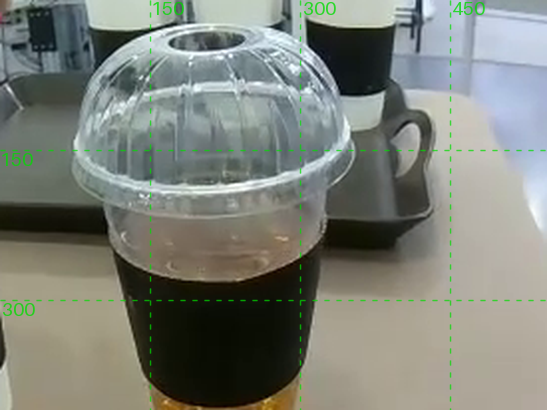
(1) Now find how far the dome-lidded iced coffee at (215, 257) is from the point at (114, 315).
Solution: 19.2 centimetres
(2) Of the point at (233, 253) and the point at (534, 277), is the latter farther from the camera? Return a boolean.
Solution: true
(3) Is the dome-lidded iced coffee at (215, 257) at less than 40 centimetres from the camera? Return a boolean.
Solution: true
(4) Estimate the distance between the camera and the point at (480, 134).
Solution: 63.3 centimetres
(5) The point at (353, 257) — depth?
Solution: 44.7 centimetres
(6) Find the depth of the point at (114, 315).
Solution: 39.0 centimetres
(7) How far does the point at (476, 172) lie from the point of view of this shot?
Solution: 55.9 centimetres
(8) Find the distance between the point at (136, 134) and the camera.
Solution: 20.9 centimetres
